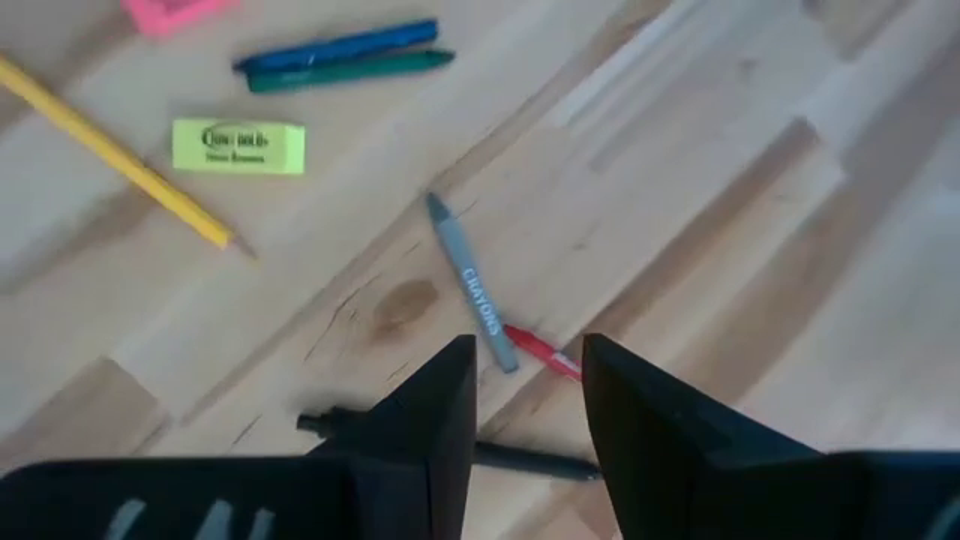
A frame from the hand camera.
If the yellow eraser at column 218, row 144 slid into the grey-blue crayon at column 447, row 230, which way would the grey-blue crayon at column 447, row 230 get knocked from the camera's view, right or left?

right

A list of the two items meant to run from left to right was accidentally written right to left. Which item heads that mistaken list, the pencil at column 24, row 87 or the grey-blue crayon at column 447, row 230?

the grey-blue crayon

If the yellow eraser at column 218, row 144 and the pencil at column 24, row 87 were packed into a tray keeping their left-to-right order from the photo, which end would the yellow eraser at column 218, row 144 go in, right or left?

right

If the photo were rotated 90 degrees clockwise, which would be further right: the grey-blue crayon at column 447, row 230 or the pencil at column 24, row 87?

the pencil

